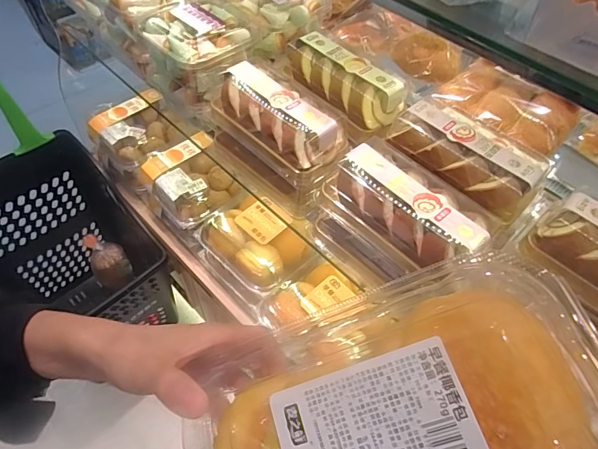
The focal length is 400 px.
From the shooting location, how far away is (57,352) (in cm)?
27.2

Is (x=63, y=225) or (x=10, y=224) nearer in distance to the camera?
(x=10, y=224)

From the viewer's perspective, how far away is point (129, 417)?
1.255 m

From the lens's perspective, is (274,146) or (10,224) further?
(10,224)

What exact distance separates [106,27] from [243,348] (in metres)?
0.719

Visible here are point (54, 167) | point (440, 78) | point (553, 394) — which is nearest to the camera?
point (553, 394)

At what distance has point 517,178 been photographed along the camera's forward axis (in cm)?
47.2

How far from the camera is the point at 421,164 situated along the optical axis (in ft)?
1.770

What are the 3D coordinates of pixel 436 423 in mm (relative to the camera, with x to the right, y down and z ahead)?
(59, 85, 171)

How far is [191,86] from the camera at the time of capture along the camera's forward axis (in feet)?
2.016

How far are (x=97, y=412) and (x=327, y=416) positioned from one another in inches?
53.42

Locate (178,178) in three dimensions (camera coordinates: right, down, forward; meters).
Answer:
(-0.262, -0.100, 0.865)

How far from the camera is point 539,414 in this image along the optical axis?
16.6cm

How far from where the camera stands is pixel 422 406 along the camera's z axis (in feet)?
0.572

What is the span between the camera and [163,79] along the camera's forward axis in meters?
0.656

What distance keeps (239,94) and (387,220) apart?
0.272 metres

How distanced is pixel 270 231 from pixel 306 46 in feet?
1.169

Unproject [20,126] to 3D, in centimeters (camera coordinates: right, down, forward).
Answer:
(-69.5, -24.4, 99.4)

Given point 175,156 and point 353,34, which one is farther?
point 175,156

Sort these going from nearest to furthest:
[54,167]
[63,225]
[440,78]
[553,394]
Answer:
1. [553,394]
2. [440,78]
3. [54,167]
4. [63,225]

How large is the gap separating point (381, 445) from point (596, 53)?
311 mm

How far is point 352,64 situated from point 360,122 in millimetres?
87

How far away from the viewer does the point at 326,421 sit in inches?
7.41
